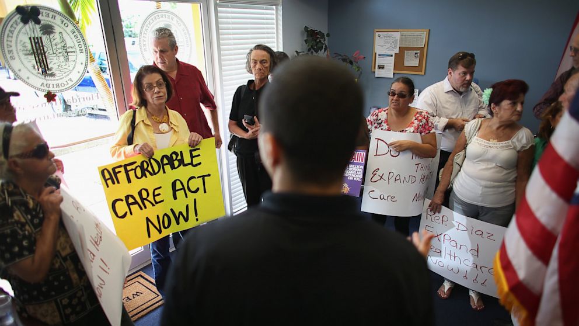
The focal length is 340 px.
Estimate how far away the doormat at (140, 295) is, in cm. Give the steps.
Opposite edges: (130, 275), (149, 313)
True span ≈ 30.8 cm
Apparent span = √((149 - 130)² + (313 - 275)²) = 42 px
Depth = focal length × true span / apparent span = 340 × 30.8 / 42 = 249.3 cm
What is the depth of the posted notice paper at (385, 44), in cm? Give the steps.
Opposite edges: (374, 42), (399, 42)
True span ≈ 27.3 cm
Apparent span = 399 - 374 = 25 px
Depth = focal length × true span / apparent span = 340 × 27.3 / 25 = 371.3 cm
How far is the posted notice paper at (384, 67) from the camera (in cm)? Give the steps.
Opposite edges: (384, 53), (384, 77)
True span ≈ 27.6 cm
Apparent span = 77 - 53 = 24 px
Depth = focal length × true span / apparent span = 340 × 27.6 / 24 = 391.0 cm
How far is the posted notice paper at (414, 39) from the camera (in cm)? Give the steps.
Opposite edges: (399, 37), (426, 37)
True span ≈ 28.0 cm
Apparent span = 426 - 399 = 27 px
Depth = focal length × true span / apparent span = 340 × 28.0 / 27 = 352.6 cm
